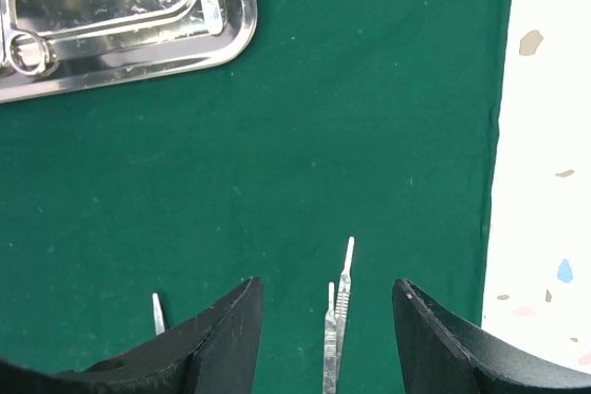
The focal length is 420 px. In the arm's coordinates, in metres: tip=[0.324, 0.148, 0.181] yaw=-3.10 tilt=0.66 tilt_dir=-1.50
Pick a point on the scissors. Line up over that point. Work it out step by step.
Scissors: pixel (8, 37)
Where the gripper would land: (334, 215)
Error right in the picture ~ -0.222 m
Error up in the picture ~ 0.122 m
Picture right, in the arm's axes = (cos(yaw), sin(yaw)) = (cos(-3.10), sin(-3.10)) = (-0.999, -0.042)
Picture up, in the arm's axes = (-sin(yaw), cos(yaw)) = (0.042, -0.999)
Move = error right * picture right + error up * picture up = -0.222 * (-0.999, -0.042) + 0.122 * (0.042, -0.999) = (0.227, -0.113) m
New position = tip + move = (0.324, 0.148) + (0.227, -0.113) = (0.551, 0.035) m
Length of the move = sqrt(0.227**2 + (-0.113)**2) = 0.254 m
Lined up before the move (within 0.02 m)? 0.254 >= 0.02, so no
